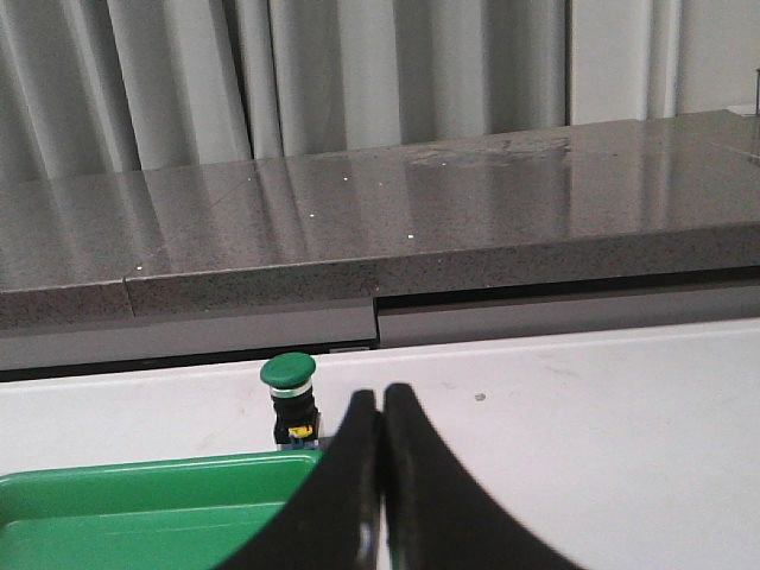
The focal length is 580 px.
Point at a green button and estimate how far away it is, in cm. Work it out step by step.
Pixel: (291, 400)
Edges: (286, 352), (293, 447)
Size in pixels = sqrt((293 - 286)**2 + (447 - 352)**2) = 95 px
True size ~ 6.5 cm
Depth = focal length * true size / size in pixels = 580 * 6.5 / 95 = 39.7 cm
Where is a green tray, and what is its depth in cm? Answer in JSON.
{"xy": [156, 485], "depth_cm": 39.3}
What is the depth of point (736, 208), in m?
0.542
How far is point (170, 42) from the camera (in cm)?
109.4
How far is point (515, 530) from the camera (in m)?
0.067
